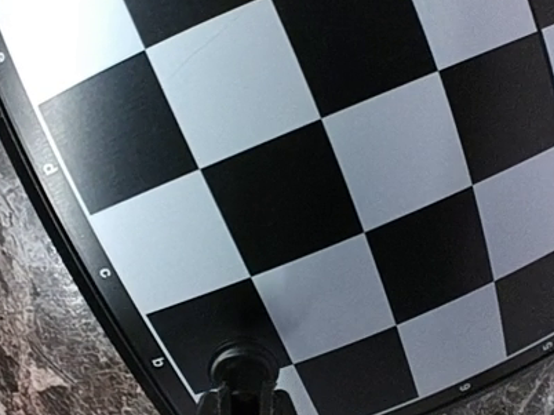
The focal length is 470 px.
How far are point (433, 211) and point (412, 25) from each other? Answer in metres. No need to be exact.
Roughly 0.05 m in a straight line.
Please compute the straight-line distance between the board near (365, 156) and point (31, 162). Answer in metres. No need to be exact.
0.08 m or so.
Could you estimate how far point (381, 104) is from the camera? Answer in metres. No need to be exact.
Roughly 0.11 m.
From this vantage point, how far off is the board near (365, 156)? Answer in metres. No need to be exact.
Its depth is about 0.11 m.
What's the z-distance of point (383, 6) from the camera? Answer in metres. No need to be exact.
0.10 m from the camera.
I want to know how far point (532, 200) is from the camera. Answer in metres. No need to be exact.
It's roughly 0.12 m from the lens.
